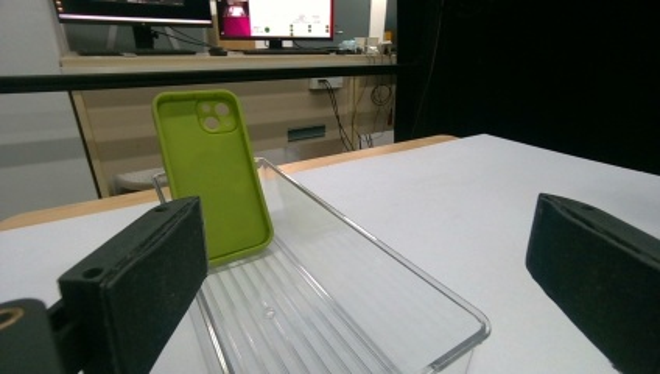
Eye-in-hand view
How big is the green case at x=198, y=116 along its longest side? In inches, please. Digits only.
6.1
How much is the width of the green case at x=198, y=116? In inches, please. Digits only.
2.9
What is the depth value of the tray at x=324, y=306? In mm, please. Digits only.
245
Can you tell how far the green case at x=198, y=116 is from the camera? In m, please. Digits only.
0.306
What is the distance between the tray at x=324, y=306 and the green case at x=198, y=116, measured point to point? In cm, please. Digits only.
20.0
